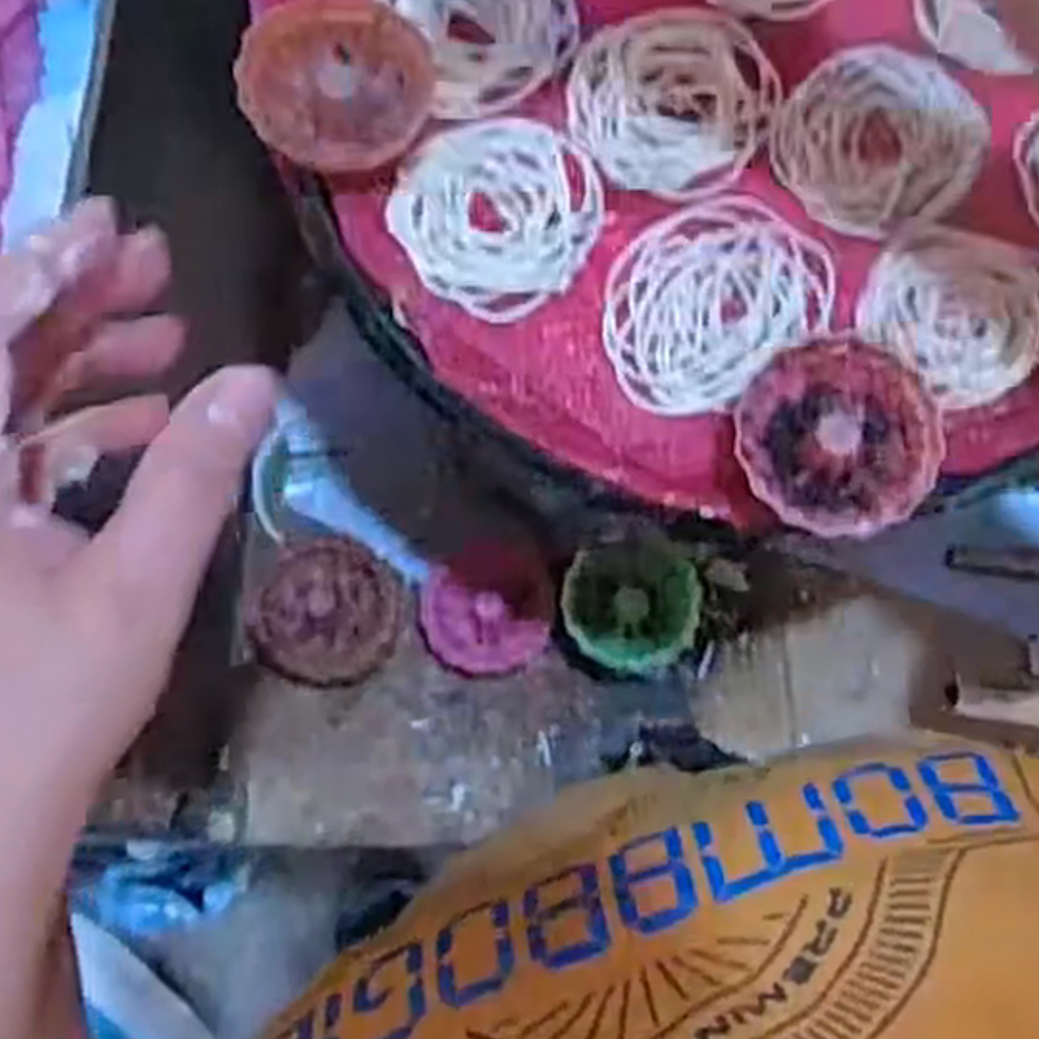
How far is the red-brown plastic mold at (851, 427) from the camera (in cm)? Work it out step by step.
Endpoints: (732, 439), (946, 439)
Real size: about 6.6 cm
Size in pixels = 946 - 732 = 214 px
Focal length: about 1350 px
Distance = focal length * real size / size in pixels = 1350 * 6.6 / 214 = 41.6 cm
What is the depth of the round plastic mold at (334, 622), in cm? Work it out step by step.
Endpoints: (243, 612), (406, 612)
Real size: about 7.6 cm
Size in pixels = 406 - 243 = 163 px
Distance = focal length * real size / size in pixels = 1350 * 7.6 / 163 = 62.9 cm
